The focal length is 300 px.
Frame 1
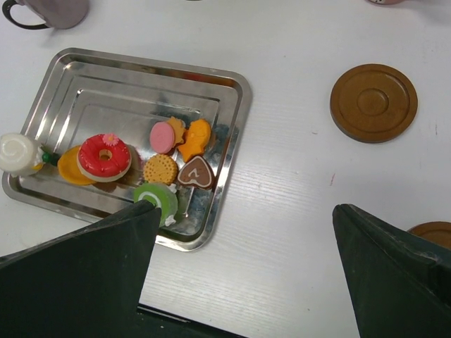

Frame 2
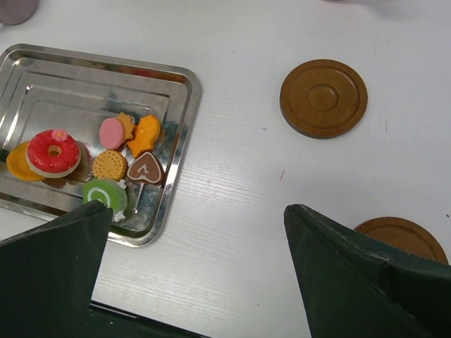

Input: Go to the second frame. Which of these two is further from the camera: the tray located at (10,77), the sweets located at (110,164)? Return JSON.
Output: {"result": "tray"}
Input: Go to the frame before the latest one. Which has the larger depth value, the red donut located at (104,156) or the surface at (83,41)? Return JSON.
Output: {"result": "surface at (83,41)"}
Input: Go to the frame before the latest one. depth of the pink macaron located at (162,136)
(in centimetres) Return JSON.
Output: {"result_cm": 43.1}
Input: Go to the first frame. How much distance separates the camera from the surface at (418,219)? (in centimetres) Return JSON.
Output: {"result_cm": 34.5}
